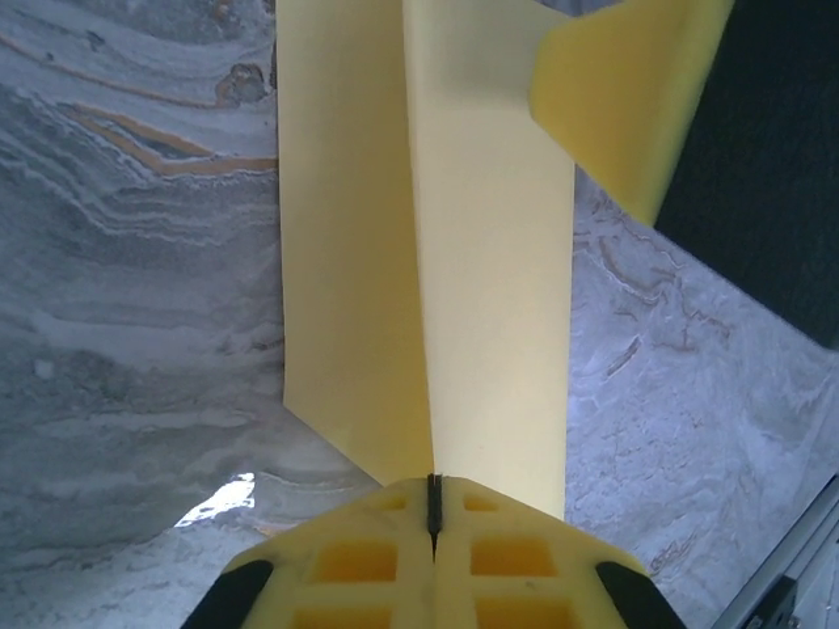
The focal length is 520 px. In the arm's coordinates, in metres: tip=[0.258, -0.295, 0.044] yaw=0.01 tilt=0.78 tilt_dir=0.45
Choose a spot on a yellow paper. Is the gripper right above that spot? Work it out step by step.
Yellow paper: at (376, 171)
Going straight down, the gripper lands at: (375, 476)
Error right in the image ~ 0.000 m
Error up in the image ~ 0.060 m
Image right, in the arm's axes = (cos(yaw), sin(yaw)) = (cos(0.01), sin(0.01)) = (1.000, 0.010)
Image up, in the arm's axes = (-sin(yaw), cos(yaw)) = (-0.010, 1.000)
Move = error right * image right + error up * image up = 0.000 * (1.000, 0.010) + 0.060 * (-0.010, 1.000) = (-0.001, 0.060) m
New position = tip + move = (0.258, -0.295) + (-0.001, 0.060) = (0.257, -0.235) m
Distance to move = sqrt((-0.001)**2 + 0.060**2) = 0.060 m
Lined up (within 0.02 m)? 0.060 >= 0.02, so no
